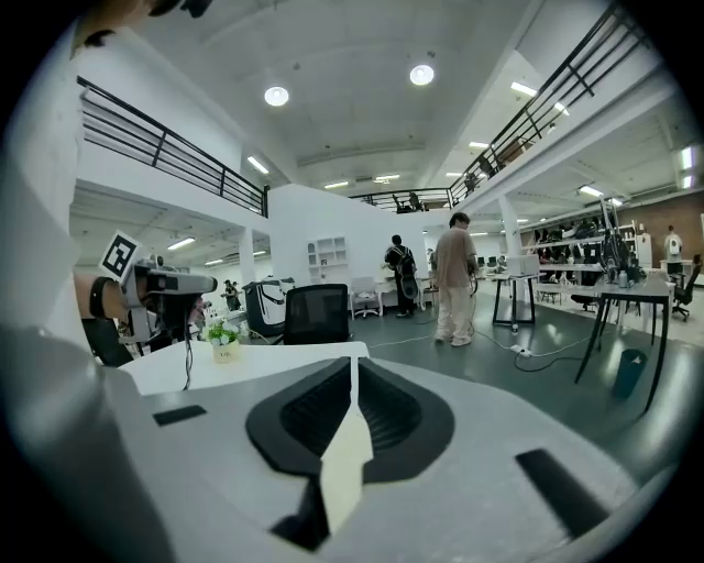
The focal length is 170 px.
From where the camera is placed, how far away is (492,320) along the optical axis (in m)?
2.201

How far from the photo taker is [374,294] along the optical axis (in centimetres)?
365.0

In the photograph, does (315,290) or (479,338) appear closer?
(315,290)

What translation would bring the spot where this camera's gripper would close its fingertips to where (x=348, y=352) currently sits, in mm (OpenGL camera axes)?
(-13, -239, -502)

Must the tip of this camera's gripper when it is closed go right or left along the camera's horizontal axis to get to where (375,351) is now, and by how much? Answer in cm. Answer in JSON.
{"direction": "right", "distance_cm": 29.3}

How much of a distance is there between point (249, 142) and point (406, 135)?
525.4 cm

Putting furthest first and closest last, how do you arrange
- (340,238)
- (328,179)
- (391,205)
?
(328,179), (391,205), (340,238)

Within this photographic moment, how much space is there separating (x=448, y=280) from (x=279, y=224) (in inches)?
162.94

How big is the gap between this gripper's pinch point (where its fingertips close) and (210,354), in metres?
0.908

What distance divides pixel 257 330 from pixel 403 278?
3005 mm

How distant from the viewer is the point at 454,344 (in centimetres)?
177.3

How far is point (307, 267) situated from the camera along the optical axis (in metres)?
3.953

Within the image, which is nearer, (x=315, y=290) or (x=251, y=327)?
(x=315, y=290)

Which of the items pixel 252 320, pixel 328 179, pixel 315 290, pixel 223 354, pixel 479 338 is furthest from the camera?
pixel 328 179

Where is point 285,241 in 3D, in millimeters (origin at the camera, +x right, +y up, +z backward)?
(-1769, 936, -4097)

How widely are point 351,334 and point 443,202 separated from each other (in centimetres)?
623.7

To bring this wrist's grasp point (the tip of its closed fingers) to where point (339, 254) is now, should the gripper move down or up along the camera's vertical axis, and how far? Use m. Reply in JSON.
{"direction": "up", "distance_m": 0.582}

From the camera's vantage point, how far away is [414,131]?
4.534 meters

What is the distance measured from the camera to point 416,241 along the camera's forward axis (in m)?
3.805

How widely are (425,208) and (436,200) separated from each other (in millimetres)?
517

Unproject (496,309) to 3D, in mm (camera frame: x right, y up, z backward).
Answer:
(2162, -489, -2023)

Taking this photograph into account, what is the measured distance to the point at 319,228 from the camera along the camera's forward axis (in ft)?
12.936

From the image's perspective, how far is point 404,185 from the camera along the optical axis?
26.103 feet

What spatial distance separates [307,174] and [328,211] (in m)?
4.585

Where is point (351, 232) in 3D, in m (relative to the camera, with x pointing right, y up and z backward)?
(-0.045, 1.063, -3.861)

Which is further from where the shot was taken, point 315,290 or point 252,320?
point 252,320

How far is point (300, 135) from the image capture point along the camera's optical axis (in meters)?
4.642
